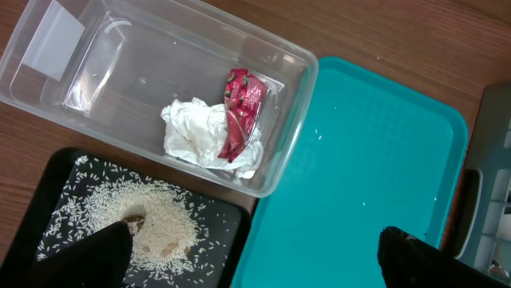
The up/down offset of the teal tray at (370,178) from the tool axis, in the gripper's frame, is 6 in down.
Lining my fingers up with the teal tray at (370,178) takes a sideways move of 7 in right.
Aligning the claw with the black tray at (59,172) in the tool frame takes 11 in left and 5 in down.
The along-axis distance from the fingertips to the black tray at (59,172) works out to 9 in.
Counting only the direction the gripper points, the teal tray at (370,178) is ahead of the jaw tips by 11 in.
